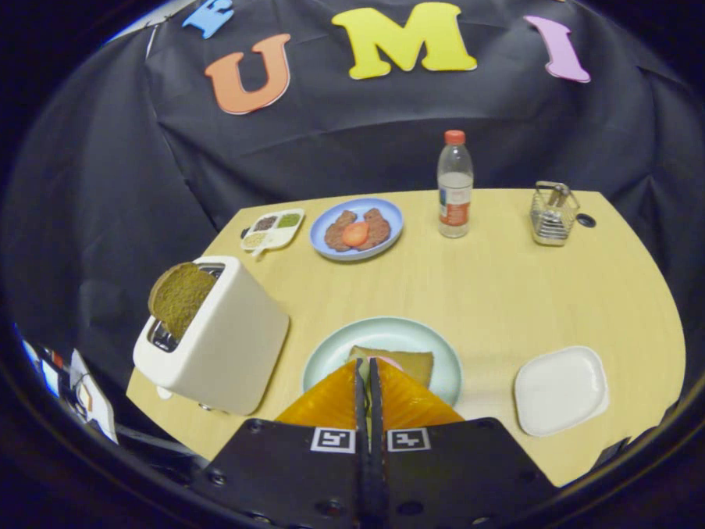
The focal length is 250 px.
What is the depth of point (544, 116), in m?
0.50
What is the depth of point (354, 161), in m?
0.74
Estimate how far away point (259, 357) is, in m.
0.29
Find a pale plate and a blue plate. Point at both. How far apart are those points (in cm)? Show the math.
Pale plate: at (383, 332), depth ~ 33.7 cm
Blue plate: at (366, 203), depth ~ 61.4 cm
Gap across the image ~ 26.9 cm
Depth gap = 61.4 - 33.7 = 27.7 cm
Distance = sqrt(gap across the image**2 + depth gap**2) = sqrt(26.9**2 + 27.7**2) = 38.6 cm
